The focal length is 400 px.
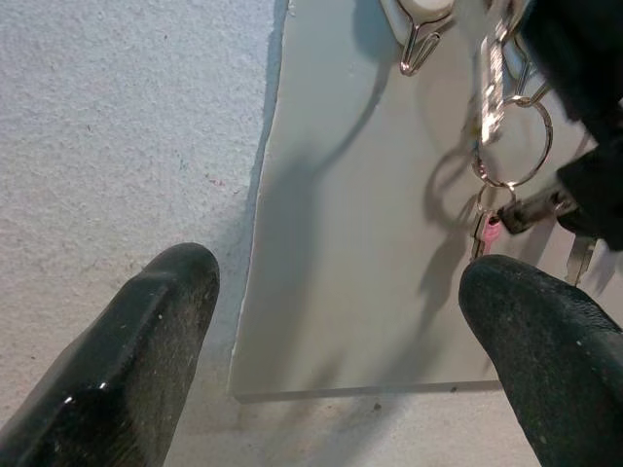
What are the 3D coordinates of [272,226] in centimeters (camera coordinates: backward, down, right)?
(-17.8, -0.3, -1.9)

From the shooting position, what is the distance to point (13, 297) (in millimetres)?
159

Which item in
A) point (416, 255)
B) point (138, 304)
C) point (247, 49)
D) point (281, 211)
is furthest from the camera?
point (416, 255)

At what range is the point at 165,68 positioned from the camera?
0.15 meters

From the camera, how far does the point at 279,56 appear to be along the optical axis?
0.16 meters

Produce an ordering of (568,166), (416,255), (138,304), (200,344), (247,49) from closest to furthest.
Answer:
1. (138,304)
2. (200,344)
3. (568,166)
4. (247,49)
5. (416,255)

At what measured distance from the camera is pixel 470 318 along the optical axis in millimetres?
101

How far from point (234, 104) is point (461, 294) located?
0.11 metres

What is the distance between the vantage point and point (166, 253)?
93mm

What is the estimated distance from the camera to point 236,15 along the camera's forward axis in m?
0.15

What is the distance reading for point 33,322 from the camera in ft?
0.54

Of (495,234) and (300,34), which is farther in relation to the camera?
(495,234)

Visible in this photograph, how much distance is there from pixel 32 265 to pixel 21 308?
0.02 m

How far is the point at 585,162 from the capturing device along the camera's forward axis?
120 mm

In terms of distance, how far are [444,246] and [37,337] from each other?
19.3 centimetres

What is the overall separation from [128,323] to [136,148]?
0.11m

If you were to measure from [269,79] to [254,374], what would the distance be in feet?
0.47

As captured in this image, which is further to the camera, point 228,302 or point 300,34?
point 228,302

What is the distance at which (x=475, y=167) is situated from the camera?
7.63 inches

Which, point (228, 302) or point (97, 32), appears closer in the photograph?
point (97, 32)

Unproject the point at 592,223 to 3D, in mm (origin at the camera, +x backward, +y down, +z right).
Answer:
(-125, -3, 88)

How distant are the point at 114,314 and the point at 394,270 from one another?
15.8 cm

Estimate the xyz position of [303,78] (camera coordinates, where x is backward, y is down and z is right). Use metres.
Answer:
(-0.158, -0.062, -0.005)
